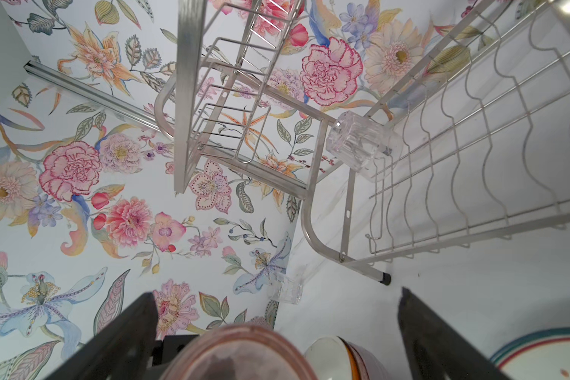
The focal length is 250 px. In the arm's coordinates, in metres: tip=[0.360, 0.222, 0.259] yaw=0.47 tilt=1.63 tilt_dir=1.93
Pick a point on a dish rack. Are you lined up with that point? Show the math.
Dish rack: at (558, 149)
Spot straight below the gripper: below the image
Offset right in the image: about 0.131 m
Offset up in the image: about 0.157 m
Image right, in the arm's axes = (cos(yaw), sin(yaw)) = (cos(0.47), sin(0.47)) = (0.892, 0.453)
Image up, in the arm's axes = (-sin(yaw), cos(yaw)) = (-0.453, 0.892)
Move = offset right * image right + offset up * image up = 0.131 * (0.892, 0.453) + 0.157 * (-0.453, 0.892) = (0.046, 0.199) m
Goal = tip + move = (0.360, 0.222) + (0.046, 0.199) = (0.406, 0.421) m
Distance to move = sqrt(0.046^2 + 0.199^2) = 0.204 m
Lined up (within 0.02 m)? 0.204 >= 0.02, so no
